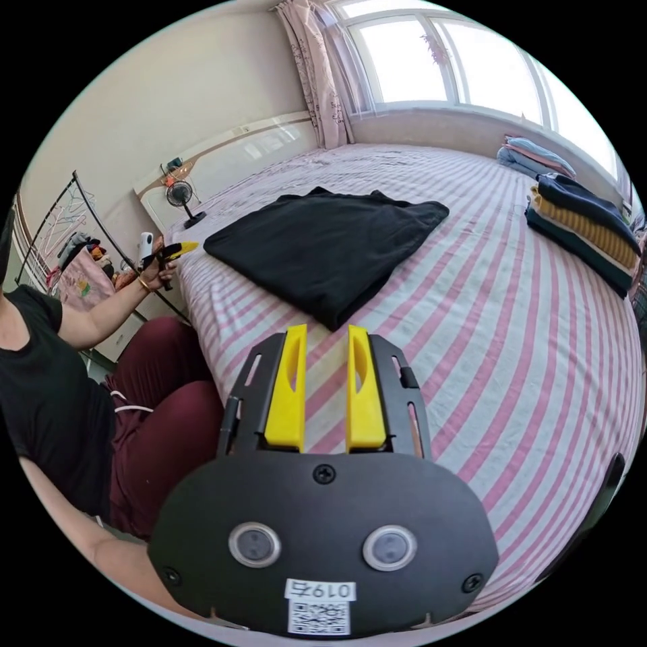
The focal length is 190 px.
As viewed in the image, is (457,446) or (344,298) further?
(344,298)

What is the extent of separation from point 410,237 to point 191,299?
0.52 m

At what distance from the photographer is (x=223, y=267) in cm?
42.9

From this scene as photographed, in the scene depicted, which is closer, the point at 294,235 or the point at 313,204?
the point at 294,235

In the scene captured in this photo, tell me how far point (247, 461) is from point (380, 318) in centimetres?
21.0

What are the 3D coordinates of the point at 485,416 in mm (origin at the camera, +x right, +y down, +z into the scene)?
(151, 83, 128)

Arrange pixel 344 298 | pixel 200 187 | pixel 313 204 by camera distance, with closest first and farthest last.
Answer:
pixel 344 298
pixel 313 204
pixel 200 187

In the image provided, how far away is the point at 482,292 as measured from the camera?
20.8 cm

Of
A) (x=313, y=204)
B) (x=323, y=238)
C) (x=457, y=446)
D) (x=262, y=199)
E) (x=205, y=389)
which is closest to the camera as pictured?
(x=457, y=446)

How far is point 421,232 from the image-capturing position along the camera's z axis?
0.30 metres

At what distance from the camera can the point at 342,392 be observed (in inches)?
7.38

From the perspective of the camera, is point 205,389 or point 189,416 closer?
point 189,416

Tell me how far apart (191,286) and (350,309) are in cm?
46.4

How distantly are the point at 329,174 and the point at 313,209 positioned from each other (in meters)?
0.62

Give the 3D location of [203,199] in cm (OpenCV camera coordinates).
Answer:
(-114.9, -121.3, 131.9)

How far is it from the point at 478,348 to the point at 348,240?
11.15 inches

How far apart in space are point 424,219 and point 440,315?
23.9 centimetres

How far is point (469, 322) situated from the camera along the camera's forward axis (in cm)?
19.0

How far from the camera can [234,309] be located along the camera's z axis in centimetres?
31.3

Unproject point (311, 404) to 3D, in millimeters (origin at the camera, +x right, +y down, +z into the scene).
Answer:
(-15, 80, 188)

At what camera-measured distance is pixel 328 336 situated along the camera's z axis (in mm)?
229

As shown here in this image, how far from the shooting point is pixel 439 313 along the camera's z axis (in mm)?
211

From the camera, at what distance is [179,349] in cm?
42.2
